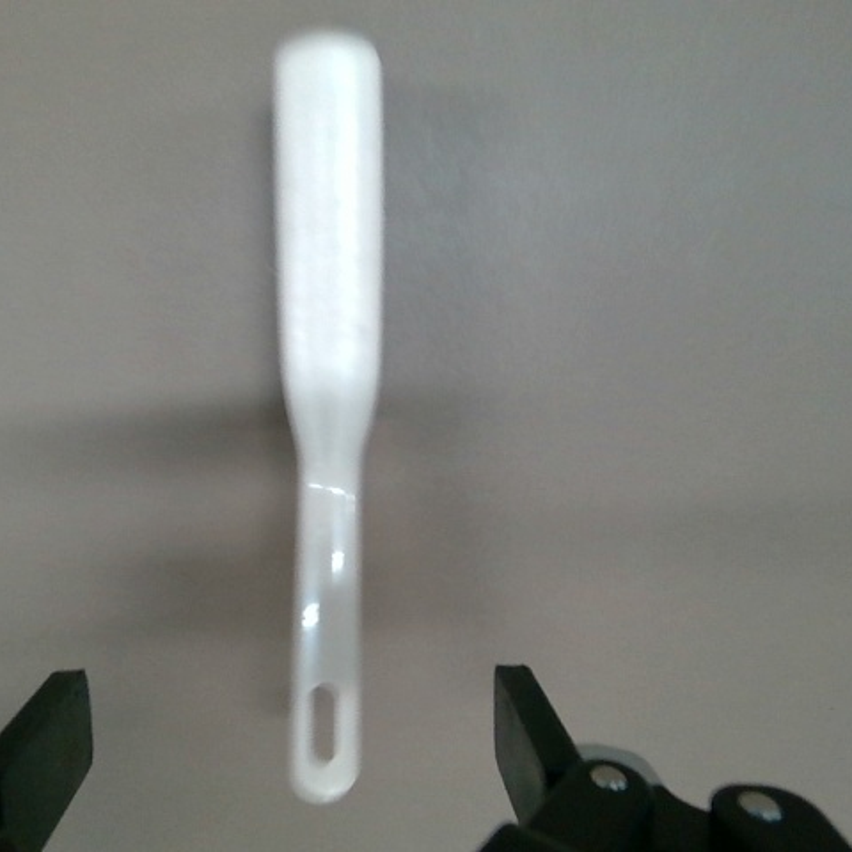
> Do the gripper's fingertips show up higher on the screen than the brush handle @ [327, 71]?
No.
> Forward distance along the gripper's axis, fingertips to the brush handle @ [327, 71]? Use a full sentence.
The fingertips would draw level with the brush handle @ [327, 71] after a forward move of 10.4 centimeters.
